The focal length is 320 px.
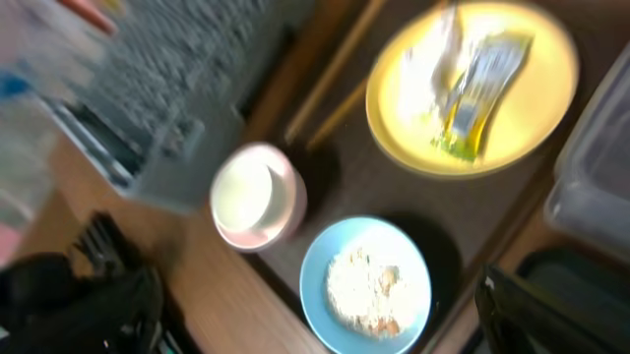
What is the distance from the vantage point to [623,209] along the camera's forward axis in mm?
179

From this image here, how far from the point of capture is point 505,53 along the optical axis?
0.292 meters

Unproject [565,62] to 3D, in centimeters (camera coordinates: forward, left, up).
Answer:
(26.7, -21.4, 9.6)

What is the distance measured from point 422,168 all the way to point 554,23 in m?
0.179

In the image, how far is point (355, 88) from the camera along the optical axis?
1.276ft

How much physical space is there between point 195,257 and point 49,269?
0.166 metres

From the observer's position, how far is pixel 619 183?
238mm

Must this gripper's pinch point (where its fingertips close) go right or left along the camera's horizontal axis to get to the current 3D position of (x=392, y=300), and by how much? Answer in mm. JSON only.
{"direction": "right", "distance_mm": 75}

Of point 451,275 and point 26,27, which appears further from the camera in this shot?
point 26,27

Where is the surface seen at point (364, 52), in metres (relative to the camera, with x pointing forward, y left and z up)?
(0.396, -0.065, 0.153)

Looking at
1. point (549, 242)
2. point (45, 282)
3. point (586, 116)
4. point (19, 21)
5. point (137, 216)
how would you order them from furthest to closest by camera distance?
point (19, 21) > point (137, 216) > point (45, 282) > point (549, 242) > point (586, 116)

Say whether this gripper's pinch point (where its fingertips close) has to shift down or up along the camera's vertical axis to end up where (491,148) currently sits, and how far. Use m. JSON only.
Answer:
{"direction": "up", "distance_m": 0.059}

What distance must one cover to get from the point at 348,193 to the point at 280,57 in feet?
0.793

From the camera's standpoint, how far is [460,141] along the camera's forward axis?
0.286m

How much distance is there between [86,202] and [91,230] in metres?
0.107

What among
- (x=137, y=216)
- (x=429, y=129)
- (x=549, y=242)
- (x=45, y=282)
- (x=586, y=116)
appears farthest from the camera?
(x=137, y=216)

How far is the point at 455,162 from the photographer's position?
1.004ft

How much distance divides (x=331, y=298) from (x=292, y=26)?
373 mm

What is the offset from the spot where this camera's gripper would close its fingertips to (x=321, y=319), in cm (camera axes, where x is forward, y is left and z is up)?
(20.7, -0.9, -10.2)

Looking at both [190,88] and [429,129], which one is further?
[190,88]

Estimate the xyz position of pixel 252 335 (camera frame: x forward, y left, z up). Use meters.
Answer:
(0.370, 0.069, -0.187)

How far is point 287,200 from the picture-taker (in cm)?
33.8

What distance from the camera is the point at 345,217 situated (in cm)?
35.0

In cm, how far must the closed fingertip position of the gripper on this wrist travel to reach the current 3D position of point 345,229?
22.2

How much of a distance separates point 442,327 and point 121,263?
0.462 metres

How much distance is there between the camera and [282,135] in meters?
0.428

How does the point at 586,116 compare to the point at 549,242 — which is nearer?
the point at 586,116
